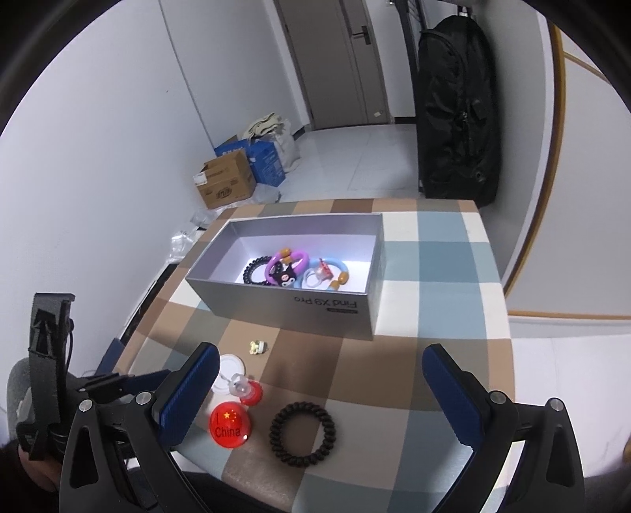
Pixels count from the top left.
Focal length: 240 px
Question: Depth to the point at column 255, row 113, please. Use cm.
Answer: ~150.7 centimeters

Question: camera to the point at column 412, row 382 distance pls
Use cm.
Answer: ~16.4 centimeters

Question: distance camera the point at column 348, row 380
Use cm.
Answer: ~17.8 centimeters

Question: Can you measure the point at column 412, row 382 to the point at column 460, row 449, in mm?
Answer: ~68 millimeters

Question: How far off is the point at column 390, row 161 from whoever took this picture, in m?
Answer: ~1.388 meters

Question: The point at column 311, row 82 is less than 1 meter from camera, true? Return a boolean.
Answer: False

